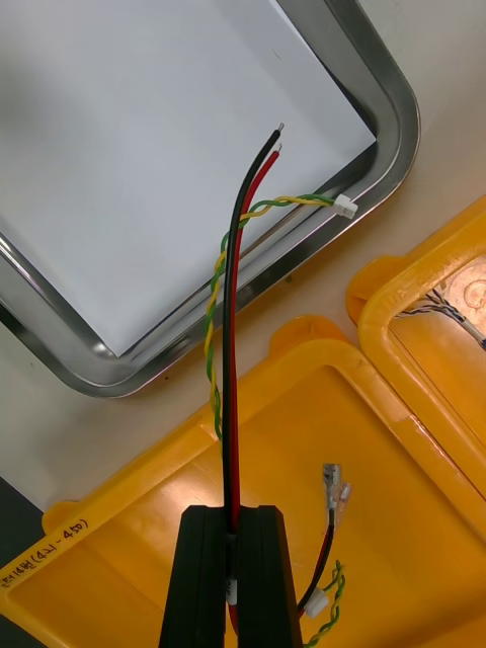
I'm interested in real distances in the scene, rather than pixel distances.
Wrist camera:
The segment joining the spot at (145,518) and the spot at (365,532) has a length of 17.9 cm.
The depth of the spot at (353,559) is 32.9 cm.
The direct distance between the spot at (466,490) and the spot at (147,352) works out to 20.5 cm.
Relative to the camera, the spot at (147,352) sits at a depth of 25.8 cm.
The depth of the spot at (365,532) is 31.9 cm.
